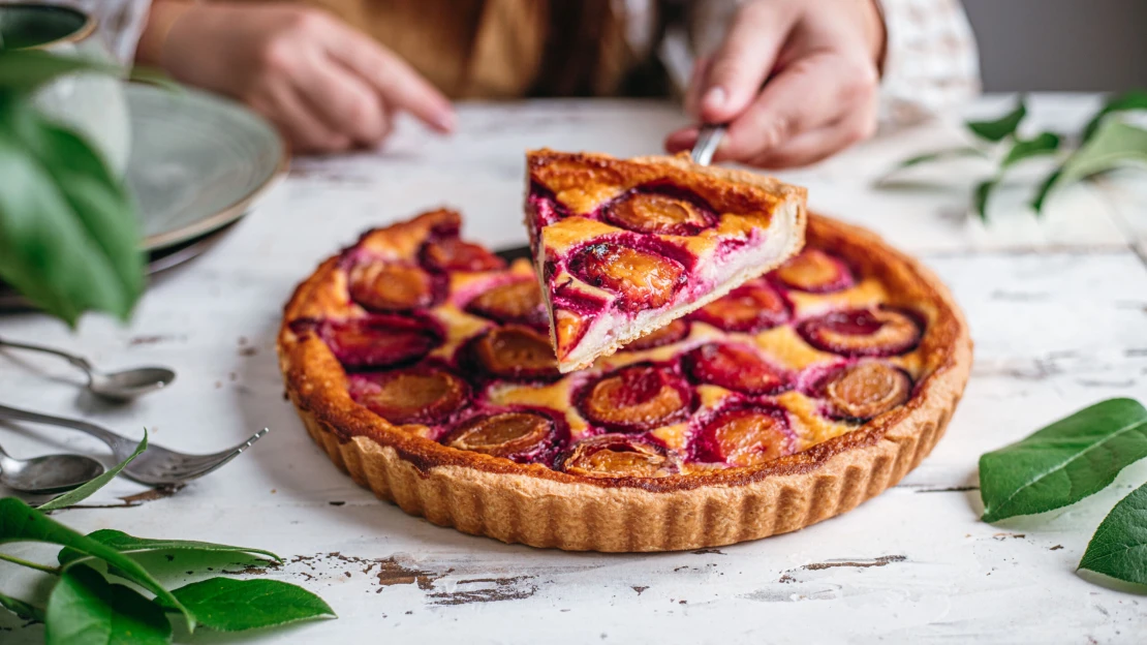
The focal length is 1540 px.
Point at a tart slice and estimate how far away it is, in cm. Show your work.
Pixel: (647, 241)
Endpoints: (537, 267), (803, 209)
Apparent size = sqrt((803 - 537)**2 + (267 - 209)**2) = 272 px
Physical size ~ 9.8 cm
Distance = focal length * physical size / apparent size = 1540 * 9.8 / 272 = 55.5 cm
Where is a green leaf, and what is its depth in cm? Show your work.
Pixel: (154, 545)
Endpoints: (62, 550), (280, 559)
Apparent size = sqrt((280 - 62)**2 + (559 - 550)**2) = 218 px
Physical size ~ 6.7 cm
Distance = focal length * physical size / apparent size = 1540 * 6.7 / 218 = 47.3 cm
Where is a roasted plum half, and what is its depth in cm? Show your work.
Pixel: (863, 332)
Endpoints: (798, 331), (920, 332)
Apparent size = sqrt((920 - 798)**2 + (332 - 331)**2) = 122 px
Physical size ~ 4.7 cm
Distance = focal length * physical size / apparent size = 1540 * 4.7 / 122 = 59.3 cm
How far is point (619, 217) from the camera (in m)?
0.561
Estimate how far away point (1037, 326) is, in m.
0.627
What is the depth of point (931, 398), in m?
0.534
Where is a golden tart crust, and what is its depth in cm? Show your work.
Pixel: (633, 498)
Endpoints: (312, 429), (955, 406)
Apparent size = sqrt((955 - 312)**2 + (429 - 406)**2) = 643 px
Physical size ~ 21.2 cm
Distance = focal length * physical size / apparent size = 1540 * 21.2 / 643 = 50.8 cm
